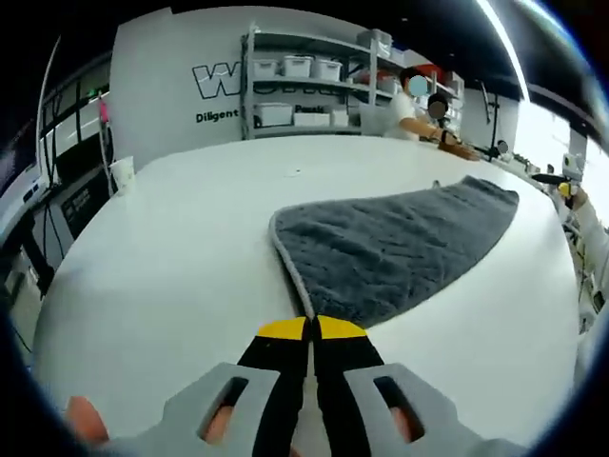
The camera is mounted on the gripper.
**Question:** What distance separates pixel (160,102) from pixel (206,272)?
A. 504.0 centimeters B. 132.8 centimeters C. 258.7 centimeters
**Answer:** C

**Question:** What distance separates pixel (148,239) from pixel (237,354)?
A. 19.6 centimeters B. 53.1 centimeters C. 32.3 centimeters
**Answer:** A

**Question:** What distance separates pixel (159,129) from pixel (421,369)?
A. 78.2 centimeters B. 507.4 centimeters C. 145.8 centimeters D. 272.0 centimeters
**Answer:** D

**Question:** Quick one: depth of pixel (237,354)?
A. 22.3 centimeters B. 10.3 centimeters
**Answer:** B

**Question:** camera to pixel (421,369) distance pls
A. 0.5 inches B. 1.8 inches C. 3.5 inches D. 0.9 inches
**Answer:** C

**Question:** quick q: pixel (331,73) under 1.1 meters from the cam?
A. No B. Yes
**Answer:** A

